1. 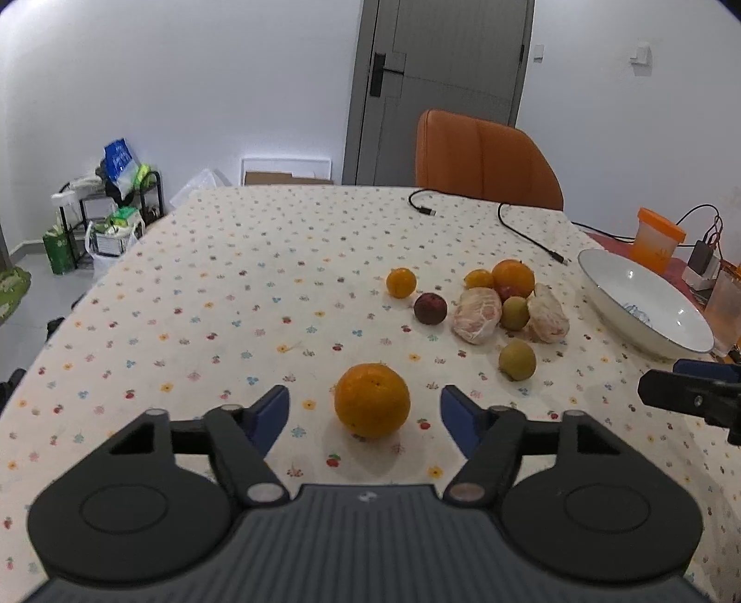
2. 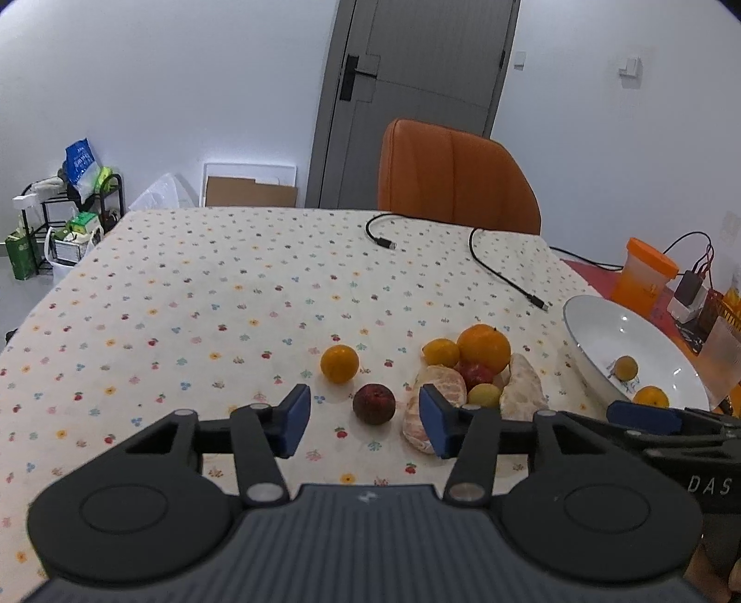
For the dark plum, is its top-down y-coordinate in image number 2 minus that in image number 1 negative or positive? Positive
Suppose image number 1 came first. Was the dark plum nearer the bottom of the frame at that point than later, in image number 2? No
